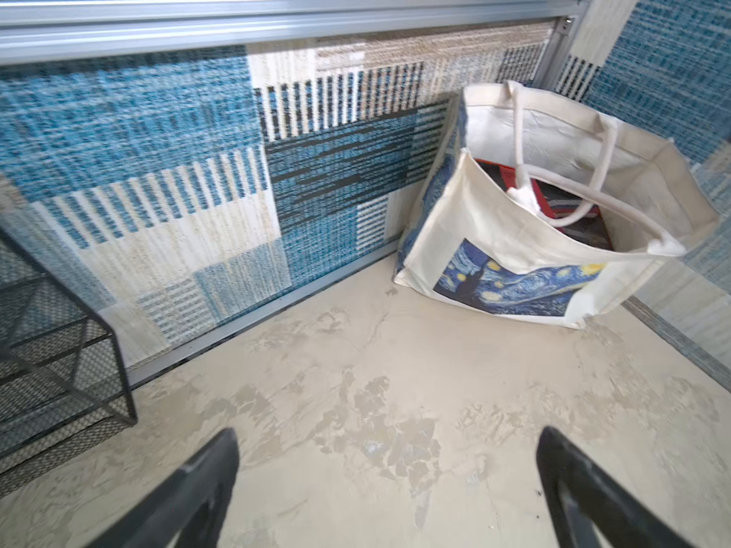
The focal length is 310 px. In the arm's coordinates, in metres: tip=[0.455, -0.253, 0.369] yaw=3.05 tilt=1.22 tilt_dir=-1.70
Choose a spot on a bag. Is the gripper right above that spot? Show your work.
Bag: at (488, 255)
Going straight down, the gripper lands at: (359, 535)
Gap right in the picture ≈ 0.145 m
Gap up in the picture ≈ 0.251 m
Picture right, in the arm's axes = (cos(yaw), sin(yaw)) = (cos(3.05), sin(3.05)) = (-0.996, 0.091)
Picture up, in the arm's axes = (-sin(yaw), cos(yaw)) = (-0.091, -0.996)
Move = gap right · picture right + gap up · picture up = 0.145 · (-0.996, 0.091) + 0.251 · (-0.091, -0.996) = (-0.167, -0.237) m
Target = tip + move = (0.455, -0.253) + (-0.167, -0.237) = (0.288, -0.490) m
Length of the move = √((-0.167)² + (-0.237)²) = 0.290 m
Lined up (within 0.02 m)? 0.290 ≥ 0.02, so no
